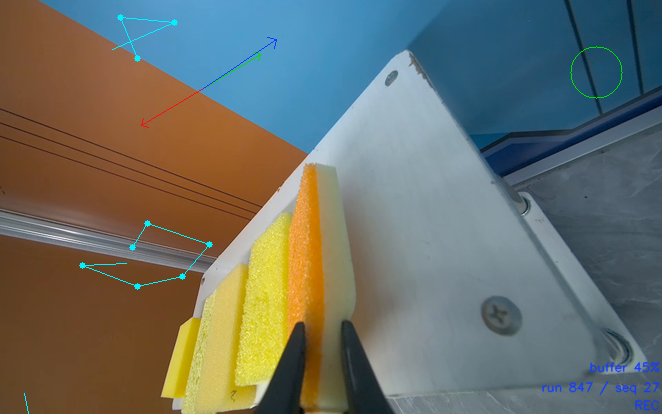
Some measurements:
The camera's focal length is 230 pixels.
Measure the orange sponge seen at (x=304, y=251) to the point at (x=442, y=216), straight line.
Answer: 6.8 cm
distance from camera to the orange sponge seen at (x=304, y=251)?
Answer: 11.2 cm
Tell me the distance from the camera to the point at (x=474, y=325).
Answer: 8.8 cm
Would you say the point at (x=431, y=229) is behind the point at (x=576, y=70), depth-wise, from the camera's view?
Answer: no
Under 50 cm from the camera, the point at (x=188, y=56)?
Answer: yes
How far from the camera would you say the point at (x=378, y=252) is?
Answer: 13.5 cm
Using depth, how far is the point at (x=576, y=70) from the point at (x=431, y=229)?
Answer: 34.1 cm
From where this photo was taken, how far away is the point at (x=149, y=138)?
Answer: 37.6 cm
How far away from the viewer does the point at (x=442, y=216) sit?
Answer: 11.1 cm
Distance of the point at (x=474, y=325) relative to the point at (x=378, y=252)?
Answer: 5.6 cm
